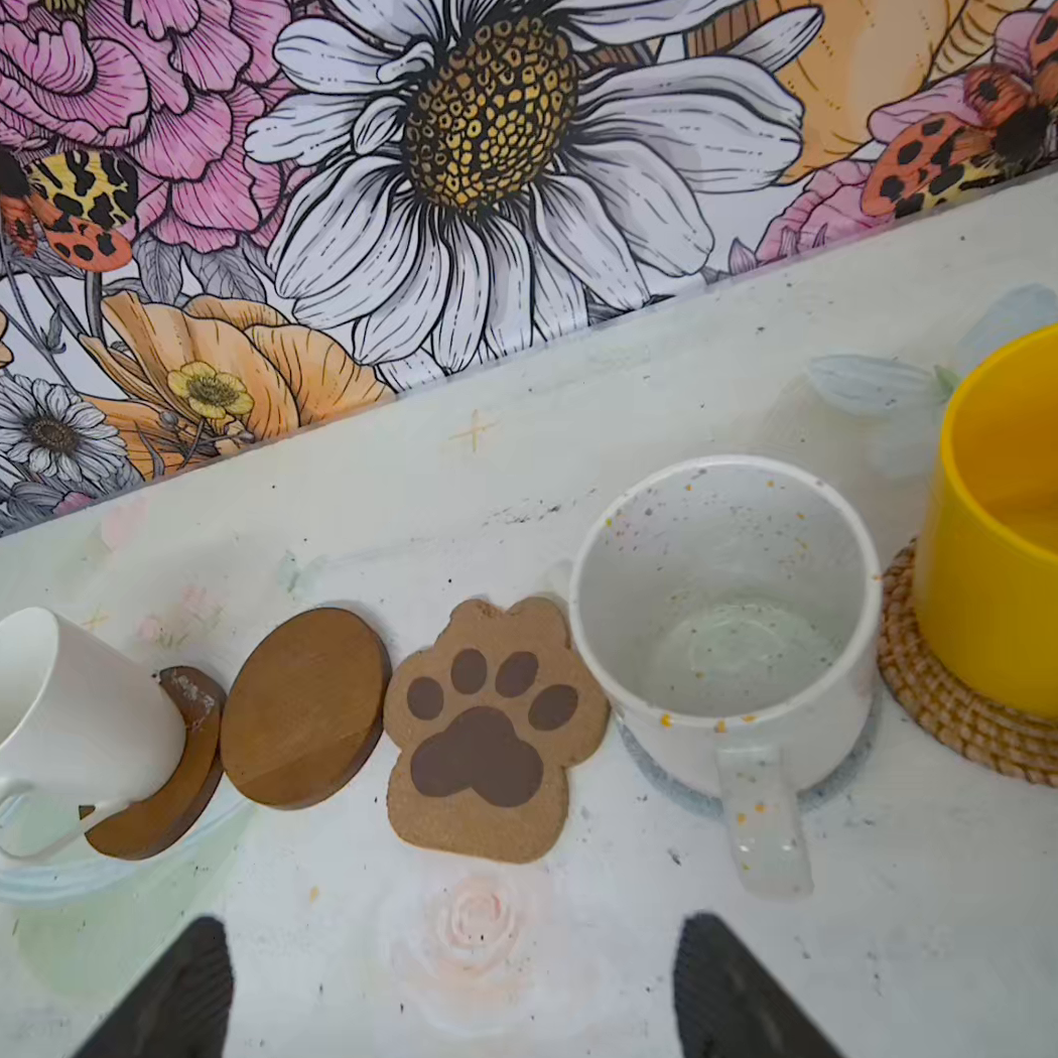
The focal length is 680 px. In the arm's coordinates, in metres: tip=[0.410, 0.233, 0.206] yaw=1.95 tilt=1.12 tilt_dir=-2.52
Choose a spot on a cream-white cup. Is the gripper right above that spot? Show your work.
Cream-white cup: pixel (59, 699)
Where the gripper would land: (692, 1018)
Gap right in the image ≈ -0.247 m
Gap up in the image ≈ 0.122 m
Image right, in the arm's axes = (cos(yaw), sin(yaw)) = (cos(1.95), sin(1.95)) = (-0.370, 0.929)
Image up, in the arm's axes = (-sin(yaw), cos(yaw)) = (-0.929, -0.370)
Move = gap right × image right + gap up × image up = -0.247 × (-0.370, 0.929) + 0.122 × (-0.929, -0.370) = (-0.022, -0.275) m
Goal = tip + move = (0.410, 0.233) + (-0.022, -0.275) = (0.388, -0.042) m
Length of the move = √((-0.022)² + (-0.275)²) = 0.276 m
Lined up (within 0.02 m)? 0.276 ≥ 0.02, so no
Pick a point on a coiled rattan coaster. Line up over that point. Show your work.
Coiled rattan coaster: pixel (971, 709)
Where the gripper would land: (692, 1018)
Gap right in the image ≈ 0.117 m
Gap up in the image ≈ 0.085 m
Image right, in the arm's axes = (cos(yaw), sin(yaw)) = (cos(1.95), sin(1.95)) = (-0.370, 0.929)
Image up, in the arm's axes = (-sin(yaw), cos(yaw)) = (-0.929, -0.370)
Move = gap right × image right + gap up × image up = 0.117 × (-0.370, 0.929) + 0.085 × (-0.929, -0.370) = (-0.122, 0.077) m
Goal = tip + move = (0.410, 0.233) + (-0.122, 0.077) = (0.288, 0.310) m
Length of the move = √((-0.122)² + 0.077²) = 0.144 m
Lined up already (within 0.02 m)? 0.144 ≥ 0.02, so no
